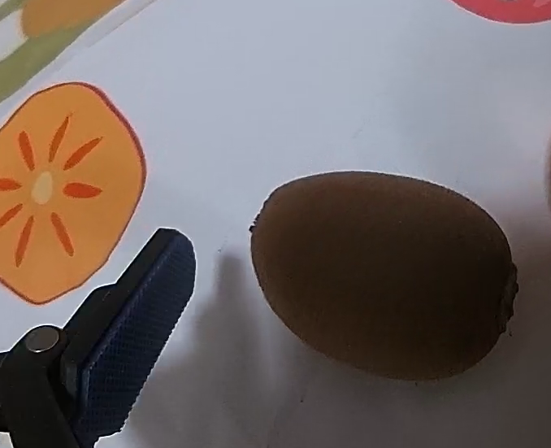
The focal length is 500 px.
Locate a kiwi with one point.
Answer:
(383, 275)

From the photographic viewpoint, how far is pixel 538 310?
0.124 m

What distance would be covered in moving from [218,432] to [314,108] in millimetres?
105

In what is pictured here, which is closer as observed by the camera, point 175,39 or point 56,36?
point 175,39

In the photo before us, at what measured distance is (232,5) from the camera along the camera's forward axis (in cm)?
18.0

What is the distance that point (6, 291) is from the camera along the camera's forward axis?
0.162 meters

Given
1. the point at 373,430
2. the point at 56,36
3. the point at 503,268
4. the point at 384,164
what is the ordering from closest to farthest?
the point at 503,268 → the point at 373,430 → the point at 384,164 → the point at 56,36

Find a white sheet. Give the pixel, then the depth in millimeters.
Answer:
(310, 56), 165 millimeters

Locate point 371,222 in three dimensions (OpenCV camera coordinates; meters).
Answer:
(0.021, 0.000, 0.108)

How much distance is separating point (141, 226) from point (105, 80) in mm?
64

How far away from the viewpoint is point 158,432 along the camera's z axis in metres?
0.137

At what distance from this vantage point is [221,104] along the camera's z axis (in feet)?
0.546

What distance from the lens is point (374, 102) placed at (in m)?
0.154

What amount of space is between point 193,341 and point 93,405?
0.210 ft

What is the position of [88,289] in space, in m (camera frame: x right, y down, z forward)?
(-0.061, 0.024, 0.156)

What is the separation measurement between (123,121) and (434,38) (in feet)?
0.377

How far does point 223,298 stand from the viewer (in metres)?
0.145

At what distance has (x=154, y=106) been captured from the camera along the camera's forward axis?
0.172 metres

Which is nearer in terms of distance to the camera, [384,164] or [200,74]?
[384,164]
